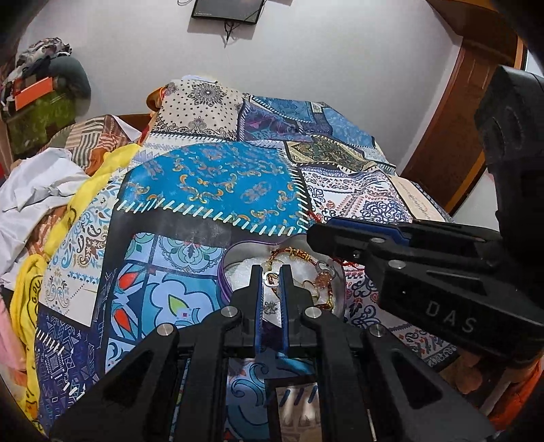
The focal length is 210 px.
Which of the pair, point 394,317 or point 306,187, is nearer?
point 394,317

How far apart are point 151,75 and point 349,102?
4.852 ft

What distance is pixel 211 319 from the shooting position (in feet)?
0.255

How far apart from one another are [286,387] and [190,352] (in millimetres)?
88

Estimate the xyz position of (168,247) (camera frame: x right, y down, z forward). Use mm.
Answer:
(-91, 24, 164)

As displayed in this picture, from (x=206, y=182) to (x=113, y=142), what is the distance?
70.9 cm

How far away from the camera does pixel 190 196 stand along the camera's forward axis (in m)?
0.202

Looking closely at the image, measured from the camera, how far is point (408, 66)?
45.64 inches

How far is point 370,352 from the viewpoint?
5.7 centimetres

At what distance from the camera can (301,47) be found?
3.395 ft

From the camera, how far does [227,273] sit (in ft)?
0.474

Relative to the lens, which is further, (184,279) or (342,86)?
(342,86)

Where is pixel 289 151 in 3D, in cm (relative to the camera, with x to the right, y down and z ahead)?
(3.5, -14.0, 41.6)

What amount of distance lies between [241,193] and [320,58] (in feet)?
4.723

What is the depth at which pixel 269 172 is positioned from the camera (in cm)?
28.7

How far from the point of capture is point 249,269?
0.158 meters

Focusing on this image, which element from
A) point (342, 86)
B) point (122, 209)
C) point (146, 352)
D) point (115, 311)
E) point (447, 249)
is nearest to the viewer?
point (146, 352)

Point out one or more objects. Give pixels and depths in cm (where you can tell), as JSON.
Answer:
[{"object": "purple-rimmed box", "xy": [223, 267], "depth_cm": 14.0}, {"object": "small ring", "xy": [269, 274]}, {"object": "bedspread", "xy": [211, 180], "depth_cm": 23.8}]
